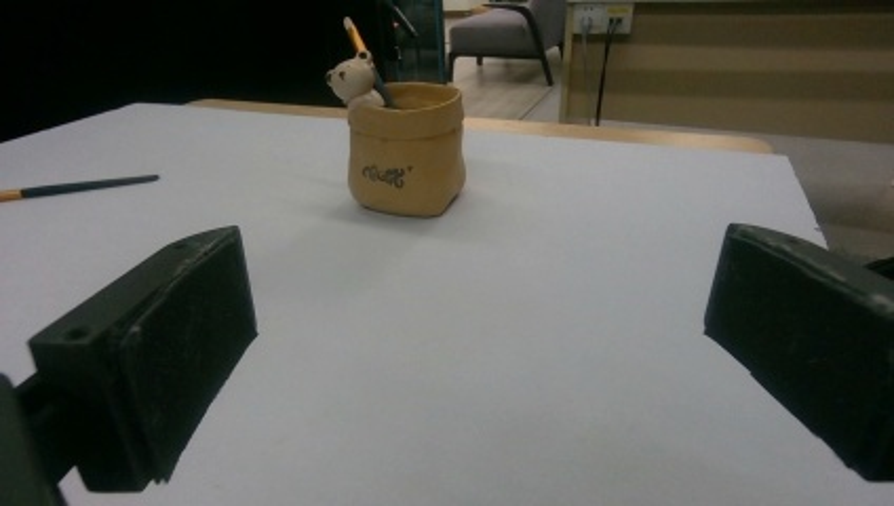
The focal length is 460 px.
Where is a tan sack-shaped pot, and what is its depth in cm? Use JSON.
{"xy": [407, 150], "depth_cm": 29.5}
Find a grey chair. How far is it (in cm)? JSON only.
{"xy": [507, 32], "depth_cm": 319.3}
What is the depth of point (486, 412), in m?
0.184
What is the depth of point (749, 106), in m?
1.355
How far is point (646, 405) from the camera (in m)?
0.181
